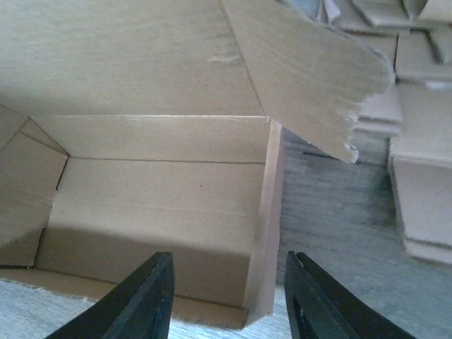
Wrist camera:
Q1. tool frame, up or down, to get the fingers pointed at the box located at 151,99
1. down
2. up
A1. 2

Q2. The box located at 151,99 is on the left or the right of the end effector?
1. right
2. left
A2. 2

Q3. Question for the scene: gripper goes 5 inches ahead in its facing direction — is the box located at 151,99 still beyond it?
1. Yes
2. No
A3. 2

